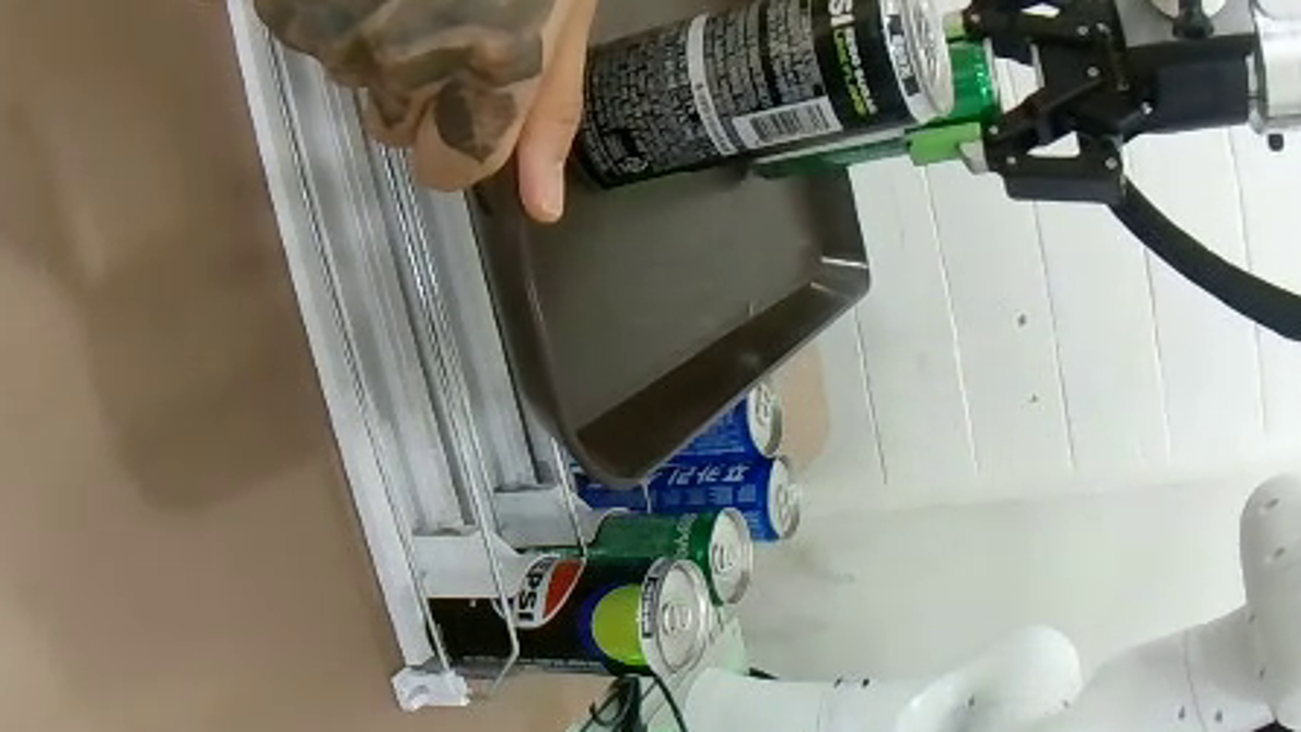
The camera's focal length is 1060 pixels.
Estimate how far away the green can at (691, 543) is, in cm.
55.5
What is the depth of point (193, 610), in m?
0.41
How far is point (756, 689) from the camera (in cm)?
104.7
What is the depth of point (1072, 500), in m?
1.88
